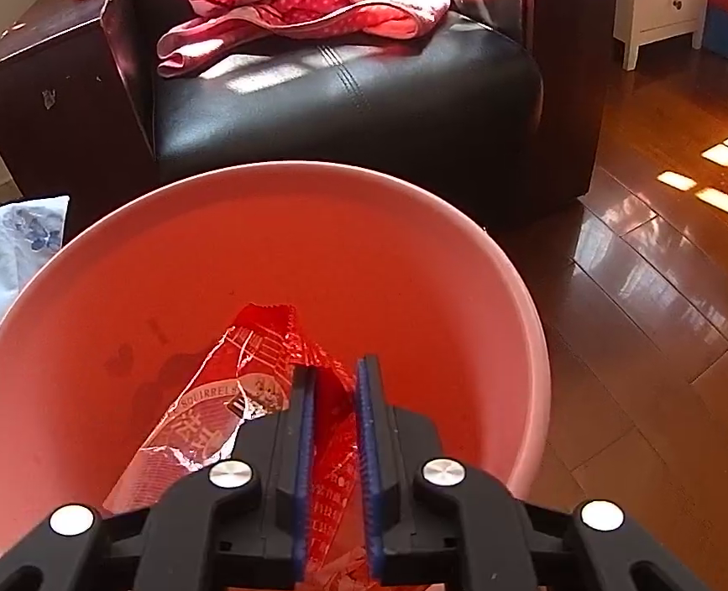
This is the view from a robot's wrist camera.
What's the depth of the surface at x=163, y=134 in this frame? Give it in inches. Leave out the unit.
23.8

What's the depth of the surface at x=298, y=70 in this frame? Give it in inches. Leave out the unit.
26.1

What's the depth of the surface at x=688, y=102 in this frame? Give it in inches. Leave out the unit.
46.1

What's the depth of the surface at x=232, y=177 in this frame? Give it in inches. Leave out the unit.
9.6

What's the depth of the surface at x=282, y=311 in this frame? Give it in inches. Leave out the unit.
6.9

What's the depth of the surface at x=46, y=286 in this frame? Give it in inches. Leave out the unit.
8.3

